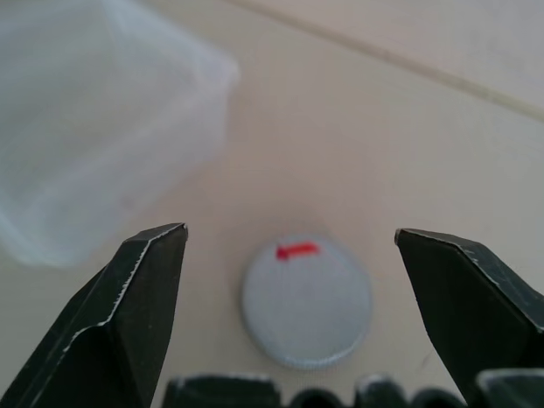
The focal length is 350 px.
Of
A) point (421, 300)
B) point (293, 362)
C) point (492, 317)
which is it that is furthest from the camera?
point (293, 362)

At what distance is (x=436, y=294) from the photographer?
0.270ft

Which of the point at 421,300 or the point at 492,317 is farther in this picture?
the point at 421,300

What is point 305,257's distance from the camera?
0.160 meters

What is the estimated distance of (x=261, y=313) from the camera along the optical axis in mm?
145

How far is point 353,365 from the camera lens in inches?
5.38

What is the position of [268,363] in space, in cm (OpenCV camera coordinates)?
(-0.1, 6.3, 13.6)

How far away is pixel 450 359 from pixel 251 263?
0.311 feet

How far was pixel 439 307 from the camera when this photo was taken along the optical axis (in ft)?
0.265

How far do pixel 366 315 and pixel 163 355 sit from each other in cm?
9.4

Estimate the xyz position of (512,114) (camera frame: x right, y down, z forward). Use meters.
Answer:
(0.167, -0.062, 0.239)

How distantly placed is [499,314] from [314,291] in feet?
0.306

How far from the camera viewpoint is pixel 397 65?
26.1cm

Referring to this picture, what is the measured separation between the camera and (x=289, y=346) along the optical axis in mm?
139

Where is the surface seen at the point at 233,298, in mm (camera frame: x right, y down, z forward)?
(-16, 40, 148)

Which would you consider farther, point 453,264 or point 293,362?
point 293,362

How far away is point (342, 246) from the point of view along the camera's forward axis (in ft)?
0.538

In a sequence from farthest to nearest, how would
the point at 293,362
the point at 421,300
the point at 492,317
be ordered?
the point at 293,362
the point at 421,300
the point at 492,317

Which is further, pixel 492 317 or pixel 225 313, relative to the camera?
pixel 225 313

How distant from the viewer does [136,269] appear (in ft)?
0.218

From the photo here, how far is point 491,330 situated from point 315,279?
0.305ft

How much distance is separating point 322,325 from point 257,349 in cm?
2.8
